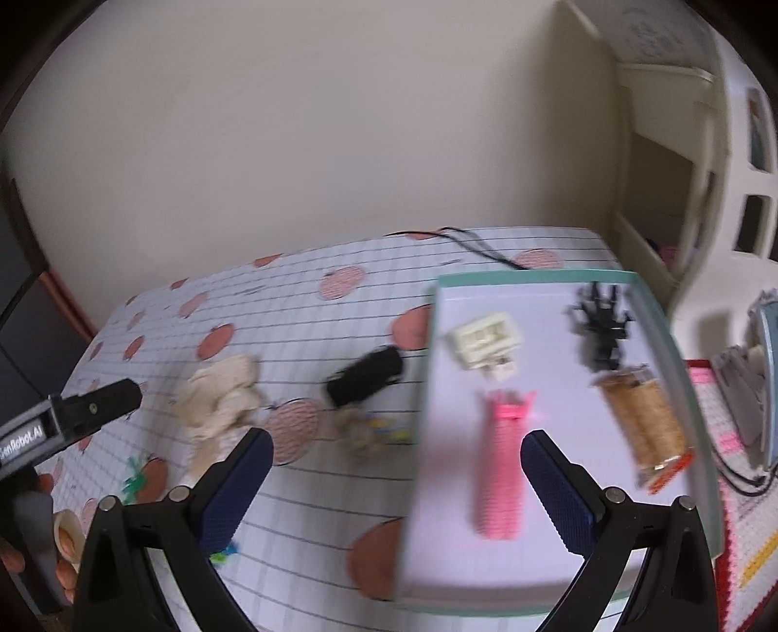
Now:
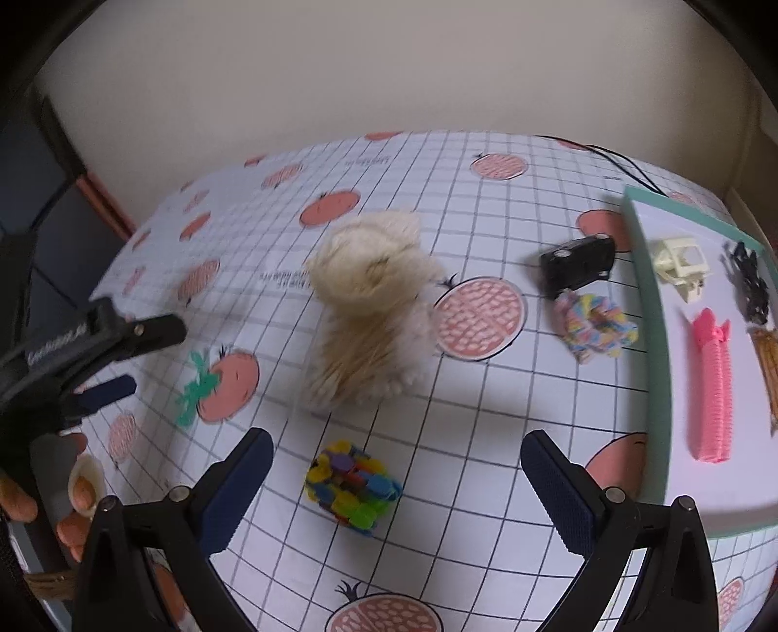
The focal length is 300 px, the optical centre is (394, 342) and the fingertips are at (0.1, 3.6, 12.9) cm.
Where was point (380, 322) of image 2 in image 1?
[214, 443]
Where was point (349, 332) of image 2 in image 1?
[202, 449]
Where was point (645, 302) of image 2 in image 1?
[425, 398]
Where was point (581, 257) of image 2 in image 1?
[359, 374]
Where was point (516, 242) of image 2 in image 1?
[330, 362]
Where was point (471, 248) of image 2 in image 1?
[295, 373]
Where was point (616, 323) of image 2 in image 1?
[377, 428]
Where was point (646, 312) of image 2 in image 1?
[423, 408]
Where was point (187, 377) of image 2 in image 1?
[128, 474]
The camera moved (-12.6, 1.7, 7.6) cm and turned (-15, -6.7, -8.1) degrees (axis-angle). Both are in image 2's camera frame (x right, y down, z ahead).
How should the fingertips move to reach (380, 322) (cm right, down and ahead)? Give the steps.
Match in image 1: (214, 443)
Lens distortion: too large to triangulate
Depth ≈ 16.7 cm
Right of the camera = (x - centre x) · depth / focal length = (380 - 394) · 16.7 / 300 = -0.8 cm
Down from the camera = (y - centre y) · depth / focal length = (322 - 342) · 16.7 / 300 = -1.1 cm
From the fingertips = (right, down, depth) - fingertips = (-0.8, -1.1, 16.7) - (0.1, 3.6, 12.9) = (-0.9, -4.7, 3.8) cm
Is that point where the fingertips would close? no
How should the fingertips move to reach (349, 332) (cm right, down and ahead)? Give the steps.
Match in image 1: (202, 449)
Lens distortion: too large to triangulate
Depth ≈ 17.3 cm
Right of the camera = (x - centre x) · depth / focal length = (349 - 394) · 17.3 / 300 = -2.6 cm
Down from the camera = (y - centre y) · depth / focal length = (332 - 342) · 17.3 / 300 = -0.6 cm
From the fingertips = (right, down, depth) - fingertips = (-2.6, -0.6, 17.3) - (0.1, 3.6, 12.9) = (-2.7, -4.2, 4.4) cm
Is that point where the fingertips would close? no
